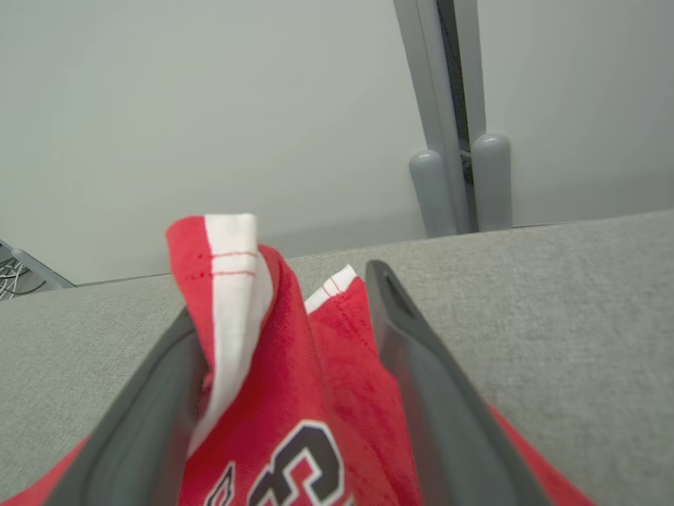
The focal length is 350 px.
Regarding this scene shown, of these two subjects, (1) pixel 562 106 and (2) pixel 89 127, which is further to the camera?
(2) pixel 89 127

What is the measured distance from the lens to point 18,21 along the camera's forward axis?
1.067 ft

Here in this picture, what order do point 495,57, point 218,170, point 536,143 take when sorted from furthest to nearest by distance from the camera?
point 218,170 → point 536,143 → point 495,57

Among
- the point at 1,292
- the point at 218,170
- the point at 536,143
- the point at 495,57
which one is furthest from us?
the point at 1,292

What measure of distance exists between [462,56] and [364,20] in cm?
9.6

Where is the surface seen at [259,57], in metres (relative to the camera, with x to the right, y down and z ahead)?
(-0.078, -0.197, 0.334)

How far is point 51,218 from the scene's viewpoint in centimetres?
60.9

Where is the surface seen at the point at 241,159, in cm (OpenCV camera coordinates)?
(-12.5, -12.3, 43.5)

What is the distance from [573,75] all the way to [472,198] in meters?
0.160

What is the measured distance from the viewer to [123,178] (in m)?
0.493

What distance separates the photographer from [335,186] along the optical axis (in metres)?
0.449

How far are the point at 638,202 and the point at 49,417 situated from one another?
0.595 meters

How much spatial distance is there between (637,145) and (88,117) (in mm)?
635

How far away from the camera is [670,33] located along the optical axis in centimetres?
28.1

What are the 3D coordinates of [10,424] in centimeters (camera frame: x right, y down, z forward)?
(-22.6, 12.0, 21.0)

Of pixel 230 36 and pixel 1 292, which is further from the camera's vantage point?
pixel 1 292

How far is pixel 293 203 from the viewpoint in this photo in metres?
0.481

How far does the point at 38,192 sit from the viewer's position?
1.813ft

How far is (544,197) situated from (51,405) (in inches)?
20.39

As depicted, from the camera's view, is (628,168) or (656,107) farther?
(628,168)

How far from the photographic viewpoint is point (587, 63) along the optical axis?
1.013 feet

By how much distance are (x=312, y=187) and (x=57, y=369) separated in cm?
33.2

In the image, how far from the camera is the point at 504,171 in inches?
15.85
